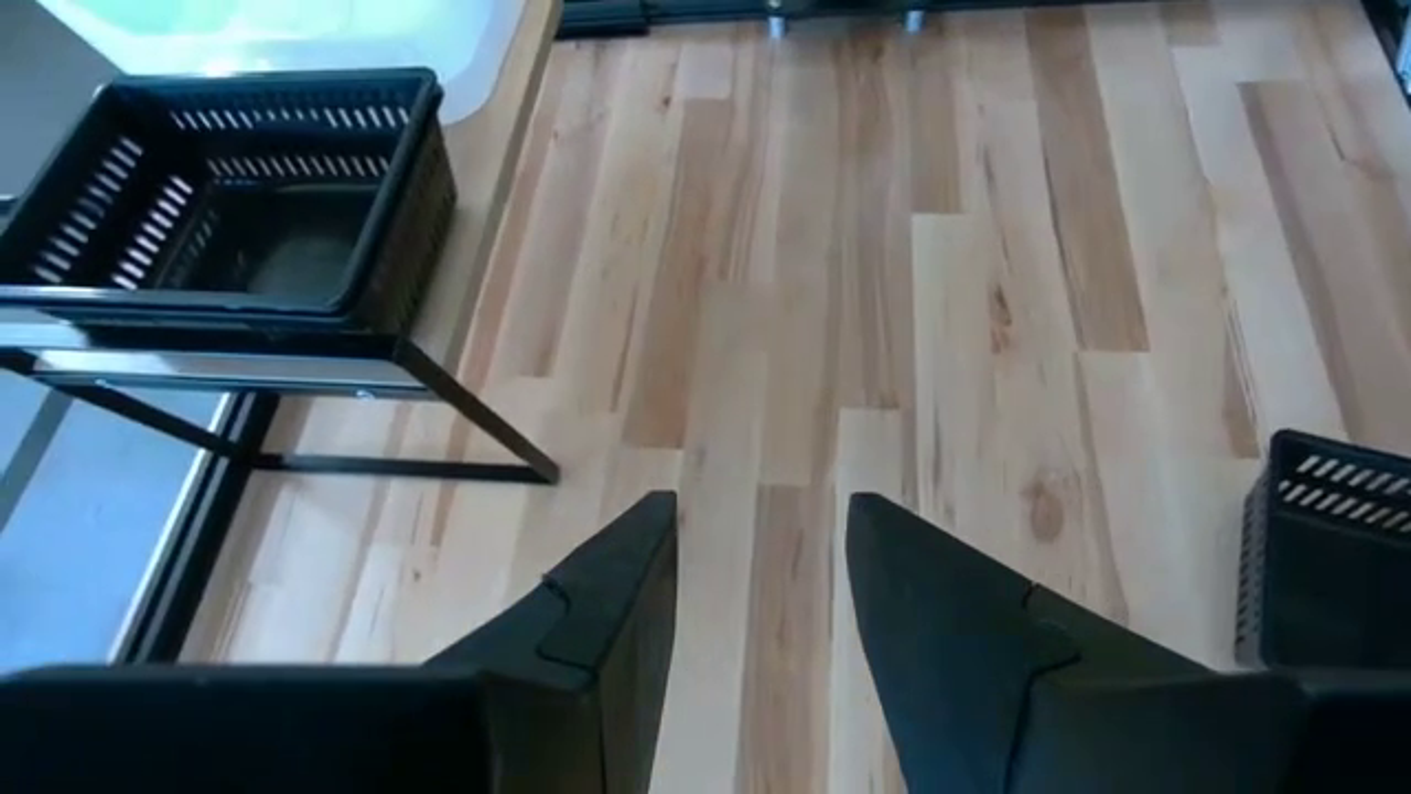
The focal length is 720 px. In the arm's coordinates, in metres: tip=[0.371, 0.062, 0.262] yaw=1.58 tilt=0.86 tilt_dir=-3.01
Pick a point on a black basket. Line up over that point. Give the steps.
Black basket: pixel (237, 206)
Spot straight below the gripper: (812, 709)
Error right in the image ≈ -0.256 m
Error up in the image ≈ 0.209 m
Image right, in the arm's axes = (cos(yaw), sin(yaw)) = (cos(1.58), sin(1.58)) = (-0.009, 1.000)
Image up, in the arm's axes = (-sin(yaw), cos(yaw)) = (-1.000, -0.009)
Move = error right × image right + error up × image up = -0.256 × (-0.009, 1.000) + 0.209 × (-1.000, -0.009) = (-0.207, -0.258) m
Goal = tip + move = (0.371, 0.062) + (-0.207, -0.258) = (0.164, -0.196) m
Length of the move = √((-0.207)² + (-0.258)²) = 0.331 m
Already lined up (within 0.02 m)? 0.331 ≥ 0.02, so no
